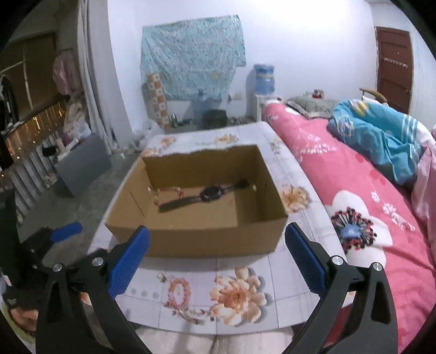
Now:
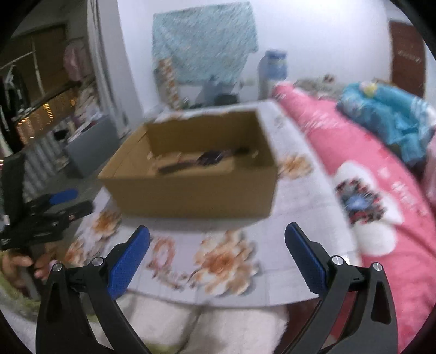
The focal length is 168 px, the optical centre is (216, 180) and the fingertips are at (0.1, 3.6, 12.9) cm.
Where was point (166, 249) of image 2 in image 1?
[181, 289]
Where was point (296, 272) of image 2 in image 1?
[300, 298]
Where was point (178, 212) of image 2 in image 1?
[189, 254]
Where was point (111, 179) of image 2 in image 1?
[117, 227]
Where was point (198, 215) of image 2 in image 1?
[208, 256]
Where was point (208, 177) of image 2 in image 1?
[218, 230]
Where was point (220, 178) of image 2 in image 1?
[229, 230]
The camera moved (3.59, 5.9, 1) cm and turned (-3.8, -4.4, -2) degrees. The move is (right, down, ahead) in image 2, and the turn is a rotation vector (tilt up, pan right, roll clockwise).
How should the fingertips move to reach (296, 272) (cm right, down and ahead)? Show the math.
In image 1: (300, 298)
Lens distortion: too large to triangulate
Estimated depth ≈ 19.3 cm
Right of the camera ≈ 11.4 cm
Down from the camera ≈ 13.2 cm
From the fingertips = (right, down, depth) − fingertips = (11.4, 13.2, 19.3) − (0.1, 3.6, 12.9) = (11.3, 9.6, 6.4) cm
Would closing now pinch that exact spot? no
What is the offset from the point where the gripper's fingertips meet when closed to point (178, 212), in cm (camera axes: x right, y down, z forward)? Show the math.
In image 1: (189, 254)
Lens distortion: too large to triangulate
Estimated depth ≈ 28.6 cm
Right of the camera ≈ -6.7 cm
Down from the camera ≈ 5.7 cm
From the fingertips = (right, down, depth) − fingertips = (-6.7, 5.7, 28.6) − (0.1, 3.6, 12.9) = (-6.8, 2.1, 15.7) cm
Would closing now pinch that exact spot? no
